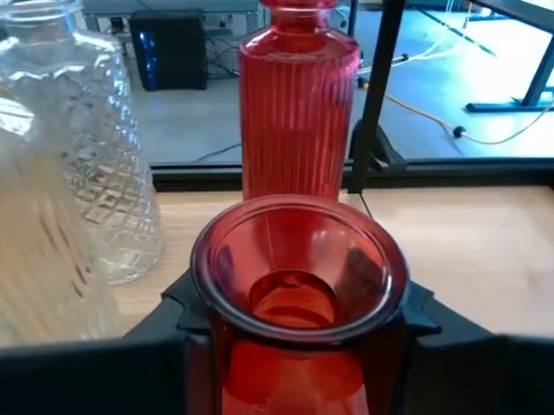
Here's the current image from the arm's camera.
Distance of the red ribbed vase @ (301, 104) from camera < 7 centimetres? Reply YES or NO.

NO.

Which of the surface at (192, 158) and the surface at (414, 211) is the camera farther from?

The surface at (192, 158).

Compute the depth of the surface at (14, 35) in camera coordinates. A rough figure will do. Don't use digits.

Twelve centimetres.

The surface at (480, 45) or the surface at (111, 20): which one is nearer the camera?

The surface at (111, 20).

